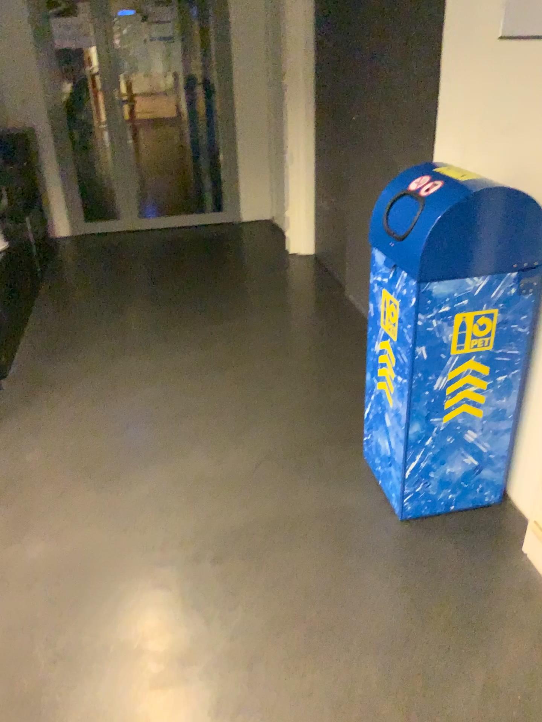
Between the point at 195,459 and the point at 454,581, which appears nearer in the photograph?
the point at 454,581

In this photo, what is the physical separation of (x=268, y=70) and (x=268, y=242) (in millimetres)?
1306

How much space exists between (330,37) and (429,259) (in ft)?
7.83

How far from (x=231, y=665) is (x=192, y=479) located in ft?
2.60

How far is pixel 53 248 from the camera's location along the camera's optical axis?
4.88 metres

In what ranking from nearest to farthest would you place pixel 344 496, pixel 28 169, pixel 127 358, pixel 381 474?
pixel 381 474 → pixel 344 496 → pixel 127 358 → pixel 28 169

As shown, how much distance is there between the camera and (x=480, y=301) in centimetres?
167

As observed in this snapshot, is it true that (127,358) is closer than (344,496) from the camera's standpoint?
No

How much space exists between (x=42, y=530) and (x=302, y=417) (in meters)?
1.12

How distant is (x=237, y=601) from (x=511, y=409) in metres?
1.01

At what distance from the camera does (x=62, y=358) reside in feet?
10.4

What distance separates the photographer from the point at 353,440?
245 cm

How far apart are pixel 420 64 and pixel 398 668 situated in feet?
6.94

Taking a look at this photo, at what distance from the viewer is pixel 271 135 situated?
4742mm

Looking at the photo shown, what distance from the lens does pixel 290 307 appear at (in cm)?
367

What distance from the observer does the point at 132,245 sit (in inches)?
195

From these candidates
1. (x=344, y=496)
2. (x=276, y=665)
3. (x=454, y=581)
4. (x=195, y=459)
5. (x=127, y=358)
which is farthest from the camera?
(x=127, y=358)

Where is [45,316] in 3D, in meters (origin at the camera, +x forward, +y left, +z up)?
(3.68, 1.38, 0.23)

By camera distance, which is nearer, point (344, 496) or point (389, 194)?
point (389, 194)

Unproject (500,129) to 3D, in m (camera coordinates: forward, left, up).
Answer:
(1.83, -0.70, 0.68)

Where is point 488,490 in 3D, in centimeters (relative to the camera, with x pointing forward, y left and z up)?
(202, -74, -46)

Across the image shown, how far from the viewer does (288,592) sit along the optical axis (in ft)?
5.76

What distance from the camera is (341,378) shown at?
2.87 meters
